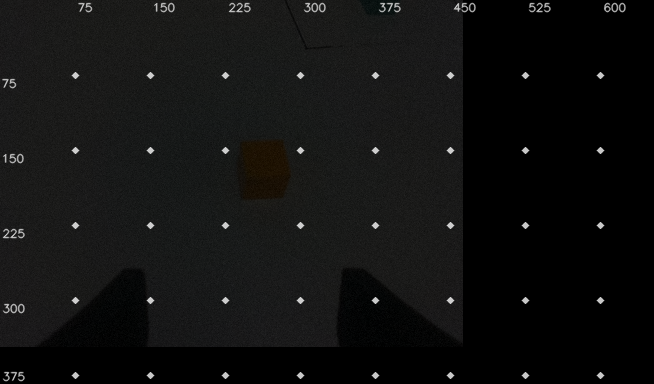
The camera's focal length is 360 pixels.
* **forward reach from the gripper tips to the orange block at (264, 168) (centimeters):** 19.9
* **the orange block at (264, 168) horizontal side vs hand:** right
